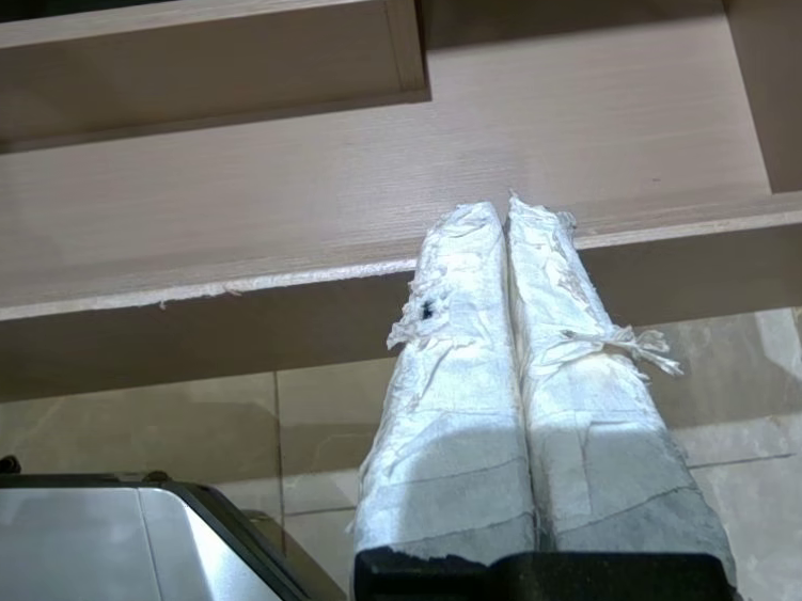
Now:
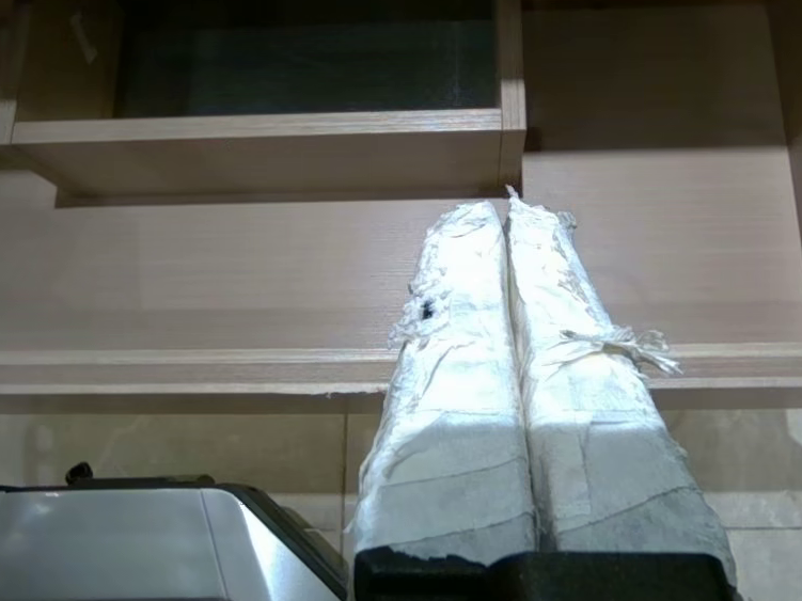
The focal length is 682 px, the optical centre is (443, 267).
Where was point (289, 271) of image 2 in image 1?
[168, 211]
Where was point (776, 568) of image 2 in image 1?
[767, 502]
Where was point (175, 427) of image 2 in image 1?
[84, 424]
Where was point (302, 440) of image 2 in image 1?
[229, 422]
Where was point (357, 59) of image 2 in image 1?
out of view
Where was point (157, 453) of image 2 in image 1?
[65, 455]
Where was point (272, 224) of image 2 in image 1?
[144, 161]
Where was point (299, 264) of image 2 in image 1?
[178, 202]
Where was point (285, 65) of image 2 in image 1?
out of view
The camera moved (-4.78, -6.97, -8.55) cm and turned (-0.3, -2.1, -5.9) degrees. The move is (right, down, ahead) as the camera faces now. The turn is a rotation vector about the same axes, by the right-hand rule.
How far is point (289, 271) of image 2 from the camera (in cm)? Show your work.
Same point in image 1: (168, 211)
Lens distortion: small
Without the rotation = (168, 211) rotated by (0.3, 2.1, 5.9) degrees = (204, 182)
Parallax in y = 182 - 271 = -89 px
Pixels from centre = 182 - 267 = -85 px
Depth = (focal length * move down - pixels from centre * move ahead) / parallax = (682 * (-6.97) - (-85) * (-8.55)) / (-89) = (-4753.54 - 726.75) / (-89) = -5480.29 / (-89) = 61.6 cm
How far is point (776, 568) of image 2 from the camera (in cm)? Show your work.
Same point in image 1: (767, 502)
Lens distortion: small
Without the rotation = (767, 502) rotated by (0.3, 2.1, 5.9) degrees = (771, 536)
Parallax in y = 536 - 568 = -32 px
Pixels from centre = 536 - 267 = 269 px
Depth = (focal length * move down - pixels from centre * move ahead) / parallax = (682 * (-6.97) - 269 * (-8.55)) / (-32) = (-4753.54 - (-2299.95)) / (-32) = -2453.59 / (-32) = 76.7 cm
